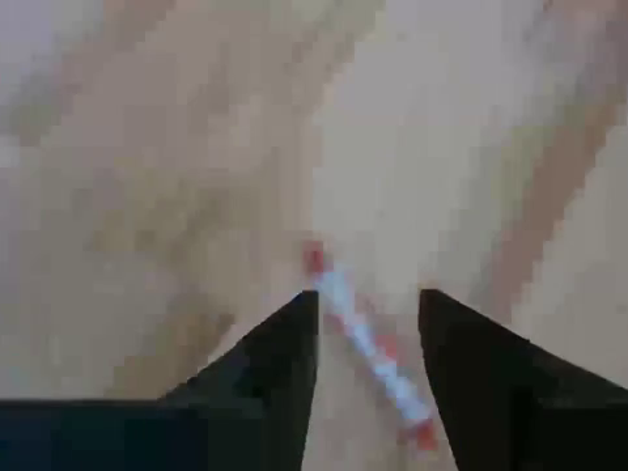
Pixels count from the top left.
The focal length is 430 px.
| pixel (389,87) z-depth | 16.0 cm |
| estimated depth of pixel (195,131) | 14.5 cm |
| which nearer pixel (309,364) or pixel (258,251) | pixel (309,364) |
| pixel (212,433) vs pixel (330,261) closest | pixel (212,433) |
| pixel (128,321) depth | 13.5 cm |
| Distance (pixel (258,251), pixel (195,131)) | 4.6 cm |
